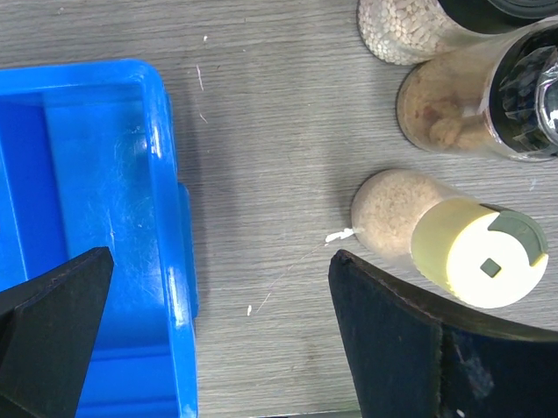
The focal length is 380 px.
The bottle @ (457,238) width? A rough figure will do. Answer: About 5 cm
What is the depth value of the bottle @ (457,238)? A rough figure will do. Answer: About 17 cm
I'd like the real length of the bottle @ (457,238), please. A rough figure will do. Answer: About 11 cm
